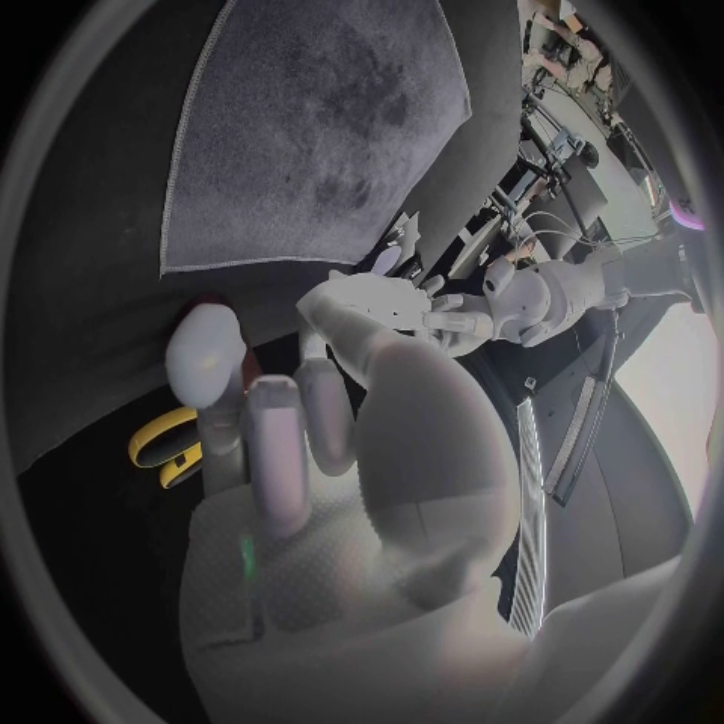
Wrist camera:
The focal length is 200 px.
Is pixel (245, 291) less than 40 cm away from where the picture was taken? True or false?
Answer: True
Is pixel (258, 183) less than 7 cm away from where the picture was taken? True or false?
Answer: False
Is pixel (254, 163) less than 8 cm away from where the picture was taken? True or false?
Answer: False
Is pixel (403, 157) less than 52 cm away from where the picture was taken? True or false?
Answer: True
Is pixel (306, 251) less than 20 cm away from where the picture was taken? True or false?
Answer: False
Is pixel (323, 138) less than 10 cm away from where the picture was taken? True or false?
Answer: False
